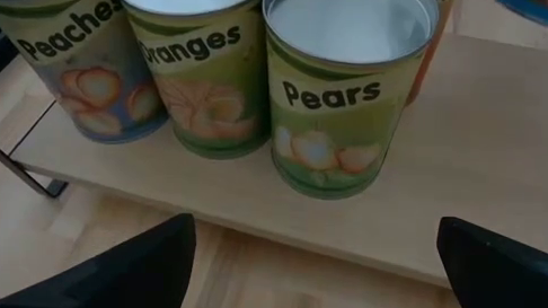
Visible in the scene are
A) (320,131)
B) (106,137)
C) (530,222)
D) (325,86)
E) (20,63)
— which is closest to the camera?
(325,86)

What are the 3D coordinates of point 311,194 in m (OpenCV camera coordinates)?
(0.022, 0.023, 0.206)

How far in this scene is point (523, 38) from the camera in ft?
1.147

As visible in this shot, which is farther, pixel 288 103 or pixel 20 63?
pixel 20 63

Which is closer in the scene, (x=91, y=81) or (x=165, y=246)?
(x=165, y=246)

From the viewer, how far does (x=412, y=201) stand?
0.204 m

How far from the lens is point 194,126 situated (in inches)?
8.01

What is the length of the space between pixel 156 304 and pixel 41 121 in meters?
0.217

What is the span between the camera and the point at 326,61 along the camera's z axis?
0.423ft

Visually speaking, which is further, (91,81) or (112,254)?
(91,81)

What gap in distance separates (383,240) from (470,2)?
12.83 inches

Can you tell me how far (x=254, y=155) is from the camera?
0.742 feet

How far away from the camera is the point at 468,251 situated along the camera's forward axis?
0.089 metres

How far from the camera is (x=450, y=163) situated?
0.218m

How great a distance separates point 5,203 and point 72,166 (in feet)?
0.239

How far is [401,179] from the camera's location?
0.212 metres

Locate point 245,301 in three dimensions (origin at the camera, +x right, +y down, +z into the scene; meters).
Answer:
(-0.017, 0.087, 0.212)

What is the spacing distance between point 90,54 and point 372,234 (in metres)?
0.169

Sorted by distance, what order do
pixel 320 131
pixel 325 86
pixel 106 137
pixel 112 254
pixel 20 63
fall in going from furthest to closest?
pixel 20 63
pixel 106 137
pixel 320 131
pixel 325 86
pixel 112 254

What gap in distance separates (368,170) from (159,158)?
4.93 inches

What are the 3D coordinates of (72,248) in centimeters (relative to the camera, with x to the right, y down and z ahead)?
(-12.8, 6.0, 23.4)

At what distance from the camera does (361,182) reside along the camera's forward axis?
19.8 cm

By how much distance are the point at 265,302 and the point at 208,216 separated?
6.2 cm
